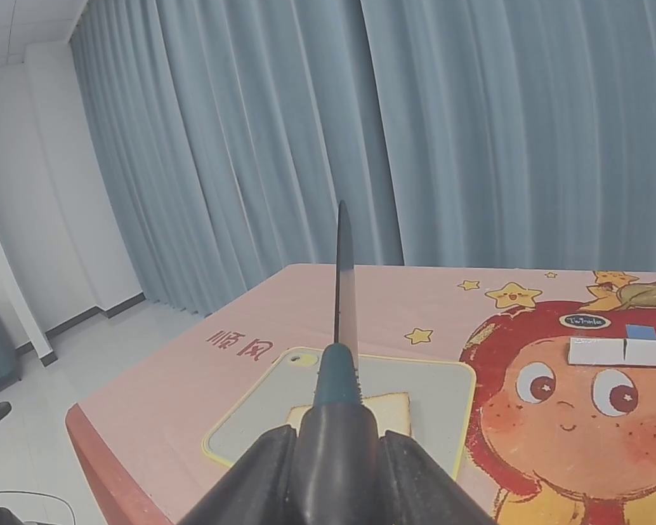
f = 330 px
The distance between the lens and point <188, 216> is 2.0 m.
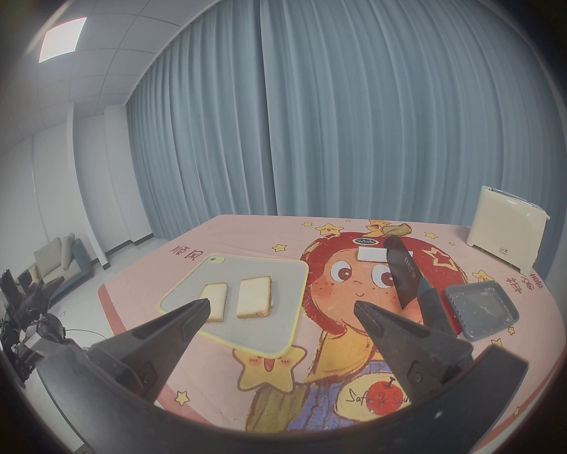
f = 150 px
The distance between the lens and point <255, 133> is 1.0 m.
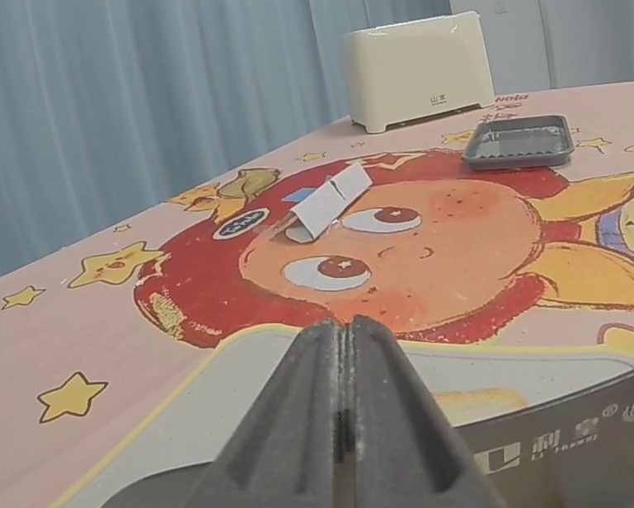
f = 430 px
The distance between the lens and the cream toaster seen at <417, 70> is 0.6 m.
